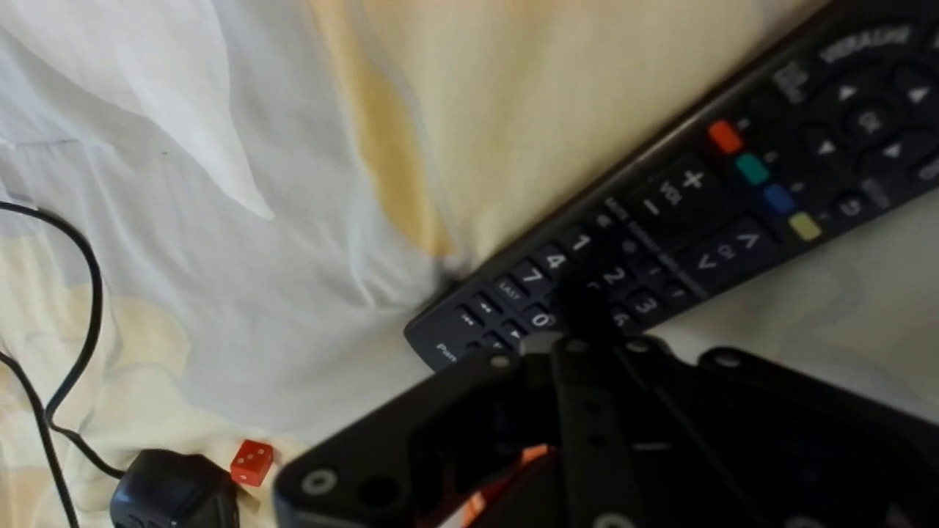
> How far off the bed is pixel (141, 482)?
0.6 inches
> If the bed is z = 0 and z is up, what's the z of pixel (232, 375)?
0.0 inches
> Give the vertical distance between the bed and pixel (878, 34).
0.6 inches
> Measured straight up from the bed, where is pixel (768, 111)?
0.6 inches
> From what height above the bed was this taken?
6.0 inches
